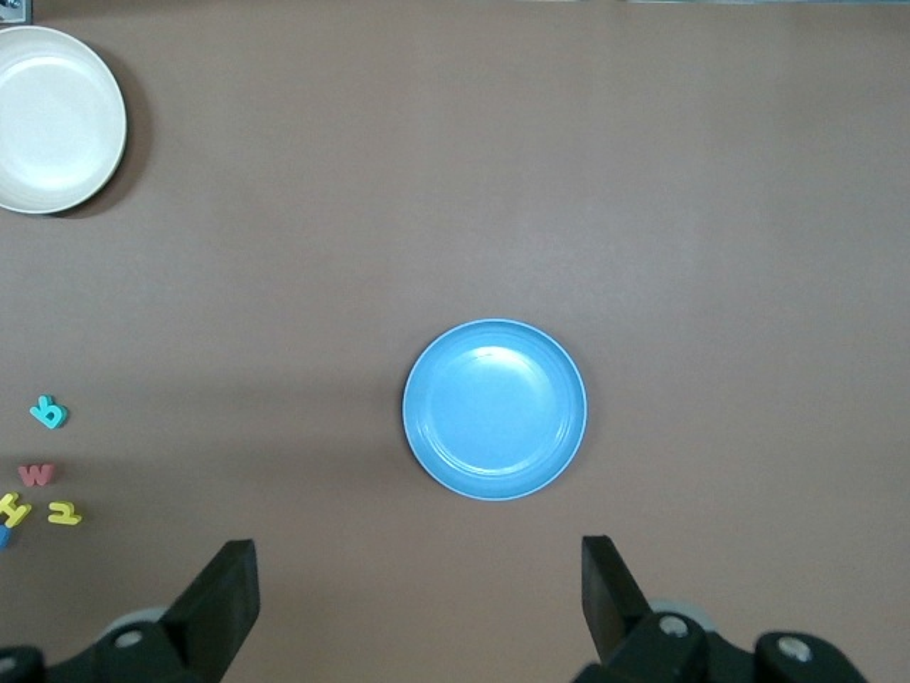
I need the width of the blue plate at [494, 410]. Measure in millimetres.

Looks like 199 mm.

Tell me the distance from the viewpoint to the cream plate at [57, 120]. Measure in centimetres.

Its depth is about 60.7 cm.

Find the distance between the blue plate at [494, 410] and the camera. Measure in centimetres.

Somewhere near 60.9 cm.

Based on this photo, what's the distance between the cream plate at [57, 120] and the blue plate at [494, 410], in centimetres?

Looks like 58.3 cm.

